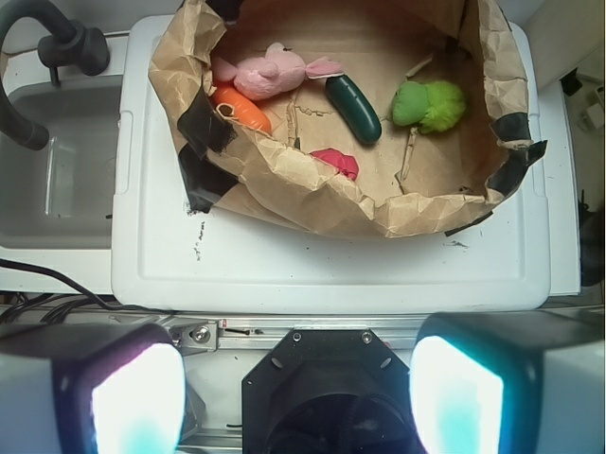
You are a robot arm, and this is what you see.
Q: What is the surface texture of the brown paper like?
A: Crinkled and creased
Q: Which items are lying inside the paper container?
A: Pink plush toy, orange item, dark green cucumber-like item, fuzzy green toy, red item, brown strips
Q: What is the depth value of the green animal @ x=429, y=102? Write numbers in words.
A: twenty-seven centimetres
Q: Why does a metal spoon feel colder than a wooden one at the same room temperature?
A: Metal conducts heat away from your hand faster than wood does.
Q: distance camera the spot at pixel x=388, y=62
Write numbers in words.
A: twenty-nine centimetres
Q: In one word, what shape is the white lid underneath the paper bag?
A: Rectangular
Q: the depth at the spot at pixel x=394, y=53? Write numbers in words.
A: twenty-nine centimetres
